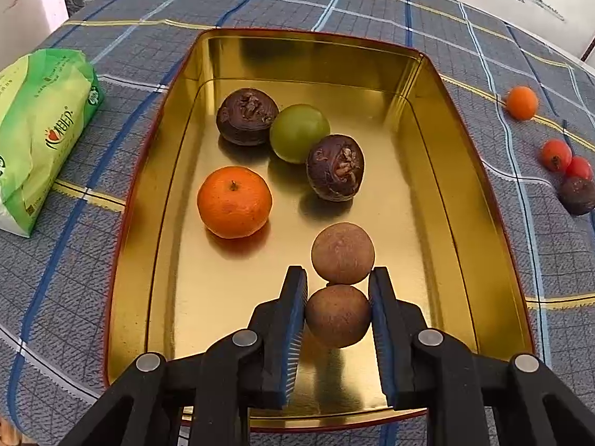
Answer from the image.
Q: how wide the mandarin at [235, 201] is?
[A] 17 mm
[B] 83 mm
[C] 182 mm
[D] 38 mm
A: D
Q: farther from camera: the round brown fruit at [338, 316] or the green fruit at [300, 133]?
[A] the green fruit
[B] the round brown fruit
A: A
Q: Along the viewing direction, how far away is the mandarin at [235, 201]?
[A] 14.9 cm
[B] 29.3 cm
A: A
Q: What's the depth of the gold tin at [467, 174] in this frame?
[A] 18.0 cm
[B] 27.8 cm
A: A
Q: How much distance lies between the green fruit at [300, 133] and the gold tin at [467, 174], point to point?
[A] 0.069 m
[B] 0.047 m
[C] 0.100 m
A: C
